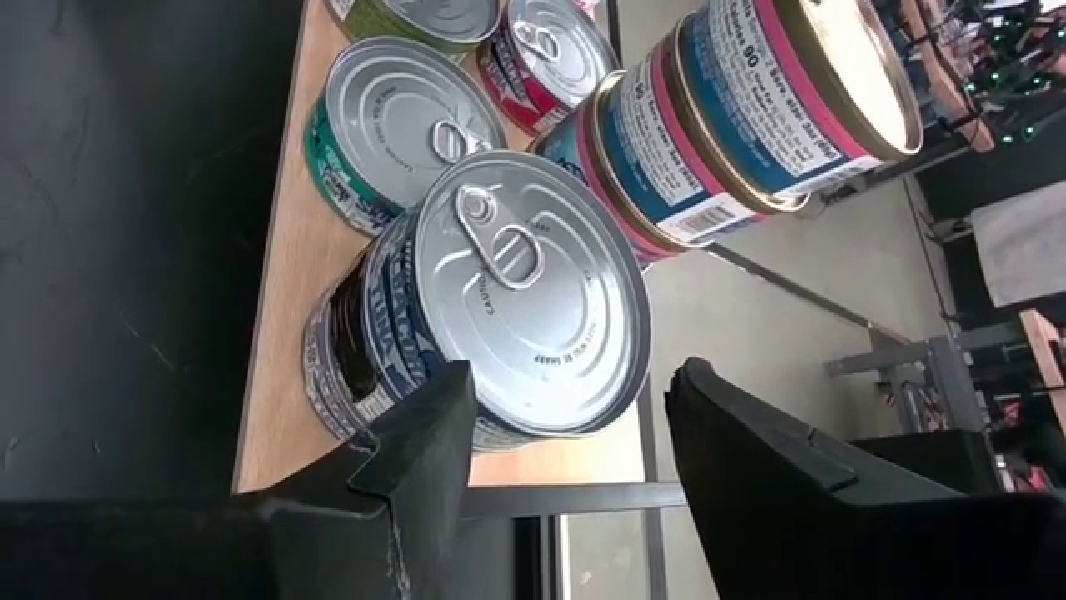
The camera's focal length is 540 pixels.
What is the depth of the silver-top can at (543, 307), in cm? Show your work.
Physical size ≈ 8.4 cm
Opposite edges: (439, 180), (625, 407)
Apparent size = √((625 - 439)² + (407 - 180)²) = 293 px
Depth = focal length × physical size / apparent size = 540 × 8.4 / 293 = 15.5 cm
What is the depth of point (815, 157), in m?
0.17
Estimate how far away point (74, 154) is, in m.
0.30
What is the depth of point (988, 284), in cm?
421.1
